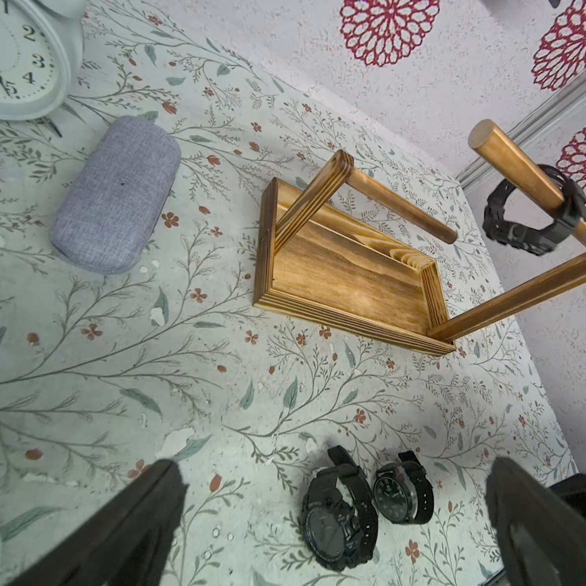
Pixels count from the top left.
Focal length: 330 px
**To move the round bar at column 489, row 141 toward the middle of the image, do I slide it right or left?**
left

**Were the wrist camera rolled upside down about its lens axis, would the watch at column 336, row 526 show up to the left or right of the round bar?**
right

